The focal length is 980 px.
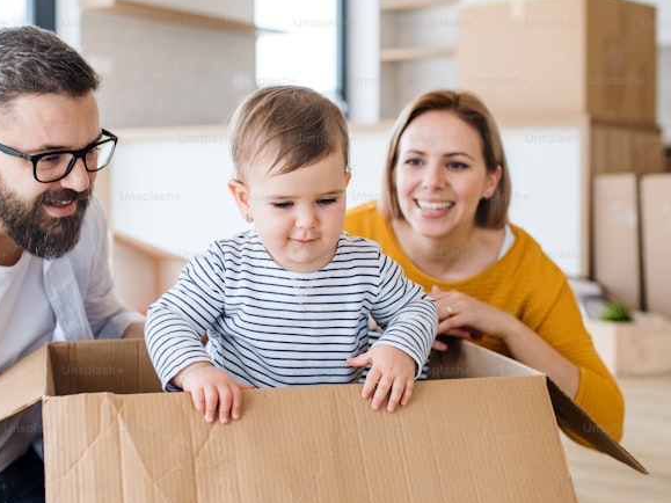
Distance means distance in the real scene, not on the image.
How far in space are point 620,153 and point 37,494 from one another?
9.43 ft

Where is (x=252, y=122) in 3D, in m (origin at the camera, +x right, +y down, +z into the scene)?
(-0.11, -0.17, 1.27)

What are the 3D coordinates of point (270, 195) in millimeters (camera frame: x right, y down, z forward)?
(-84, -73, 1259)

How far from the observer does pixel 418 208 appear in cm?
174

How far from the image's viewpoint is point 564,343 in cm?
176

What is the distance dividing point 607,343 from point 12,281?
2.46m

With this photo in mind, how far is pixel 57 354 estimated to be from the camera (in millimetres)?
1345

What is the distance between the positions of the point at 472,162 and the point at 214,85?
13.2 feet

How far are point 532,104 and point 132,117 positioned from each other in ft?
7.27

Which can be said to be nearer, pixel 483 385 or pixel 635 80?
pixel 483 385

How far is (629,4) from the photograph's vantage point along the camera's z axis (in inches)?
152

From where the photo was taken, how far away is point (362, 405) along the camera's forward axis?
101cm

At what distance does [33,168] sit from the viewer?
1.25 metres

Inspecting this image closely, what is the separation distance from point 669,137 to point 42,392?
19.3ft

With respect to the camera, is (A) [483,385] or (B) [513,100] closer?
(A) [483,385]

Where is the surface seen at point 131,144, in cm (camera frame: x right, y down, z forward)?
(-95, -50, 455)

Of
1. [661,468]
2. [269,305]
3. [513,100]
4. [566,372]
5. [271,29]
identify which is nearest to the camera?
[269,305]

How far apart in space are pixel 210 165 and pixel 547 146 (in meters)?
1.46

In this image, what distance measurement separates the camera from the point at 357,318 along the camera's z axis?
4.37 ft

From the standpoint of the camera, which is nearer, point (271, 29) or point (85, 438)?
point (85, 438)

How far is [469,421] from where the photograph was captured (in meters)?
1.03

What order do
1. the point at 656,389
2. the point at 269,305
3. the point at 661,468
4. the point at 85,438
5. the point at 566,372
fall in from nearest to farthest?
1. the point at 85,438
2. the point at 269,305
3. the point at 566,372
4. the point at 661,468
5. the point at 656,389

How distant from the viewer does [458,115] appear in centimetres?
178
